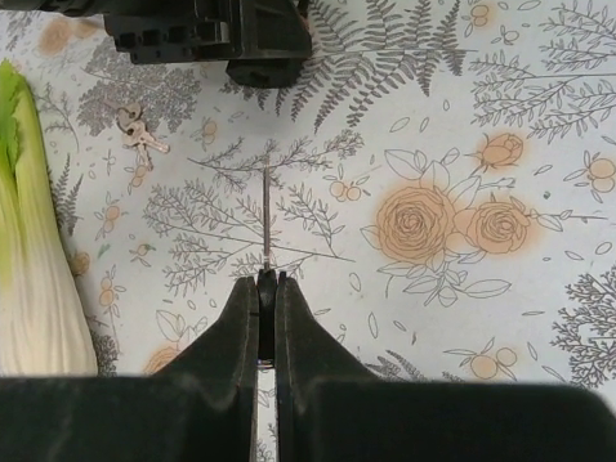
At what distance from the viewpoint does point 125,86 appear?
0.379 metres

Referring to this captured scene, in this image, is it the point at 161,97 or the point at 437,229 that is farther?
the point at 161,97

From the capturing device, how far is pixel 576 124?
0.816ft

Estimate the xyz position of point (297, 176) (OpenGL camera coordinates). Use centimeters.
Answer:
(-0.7, 3.2, -30.2)

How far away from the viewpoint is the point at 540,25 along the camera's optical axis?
0.267m

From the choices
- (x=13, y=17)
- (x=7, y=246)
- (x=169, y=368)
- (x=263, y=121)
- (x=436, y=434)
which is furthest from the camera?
(x=13, y=17)

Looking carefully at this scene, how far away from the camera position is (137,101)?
371 millimetres

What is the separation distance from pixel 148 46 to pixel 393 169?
0.144 meters

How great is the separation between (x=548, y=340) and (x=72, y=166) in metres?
0.341

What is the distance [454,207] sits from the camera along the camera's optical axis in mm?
262

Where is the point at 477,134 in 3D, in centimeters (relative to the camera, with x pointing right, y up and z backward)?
(8.7, 5.0, -26.6)

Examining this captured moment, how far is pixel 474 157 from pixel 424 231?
0.149 feet

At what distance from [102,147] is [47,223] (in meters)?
0.070

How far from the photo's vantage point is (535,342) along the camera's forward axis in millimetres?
234

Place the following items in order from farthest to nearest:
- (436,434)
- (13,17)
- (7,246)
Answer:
(13,17)
(7,246)
(436,434)

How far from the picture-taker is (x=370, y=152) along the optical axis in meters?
0.287

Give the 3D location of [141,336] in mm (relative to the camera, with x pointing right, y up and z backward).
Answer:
(-107, -68, -318)

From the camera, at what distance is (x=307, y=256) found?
28.7 cm

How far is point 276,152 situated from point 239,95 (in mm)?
54

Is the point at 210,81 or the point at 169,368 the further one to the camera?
the point at 210,81

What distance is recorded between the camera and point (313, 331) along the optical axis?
4.00 inches

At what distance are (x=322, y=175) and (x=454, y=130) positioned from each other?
75 mm
